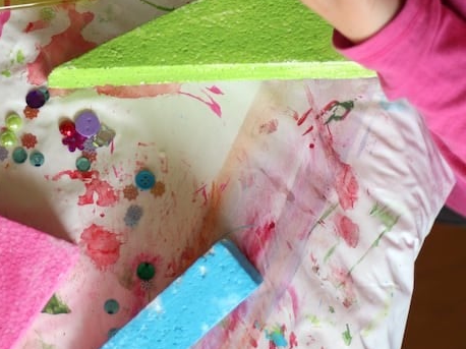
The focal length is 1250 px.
Input: How far from the camera would you say the blue foam rectangle at (x=166, y=330) is?
Output: 598 mm
Input: Could you check if the green foam triangle at (x=220, y=41) is closer to the camera than 1000 mm?
Output: Yes
Input: What's the range from the camera to the surface at (x=278, y=295)?
Output: 611 mm
Input: Estimate depth: the surface at (x=240, y=25).
Output: 625 mm
Input: What distance separates the surface at (x=349, y=84) from the camera?
Output: 633 mm
